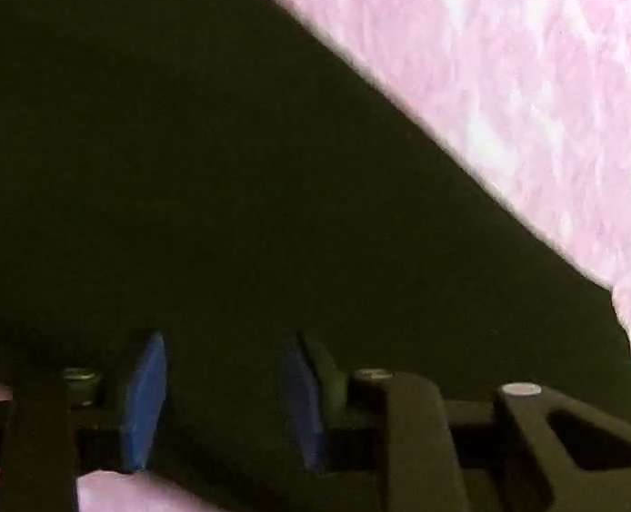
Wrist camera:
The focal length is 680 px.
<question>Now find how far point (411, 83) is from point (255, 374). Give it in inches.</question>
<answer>7.9 inches</answer>
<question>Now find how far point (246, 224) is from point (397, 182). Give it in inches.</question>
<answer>3.8 inches</answer>
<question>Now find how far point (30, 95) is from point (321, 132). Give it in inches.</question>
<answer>5.2 inches</answer>
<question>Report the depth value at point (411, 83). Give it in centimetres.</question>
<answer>37.1 centimetres</answer>
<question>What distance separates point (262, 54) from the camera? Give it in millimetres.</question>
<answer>278 millimetres</answer>
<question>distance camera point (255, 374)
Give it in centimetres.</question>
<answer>25.1 centimetres</answer>
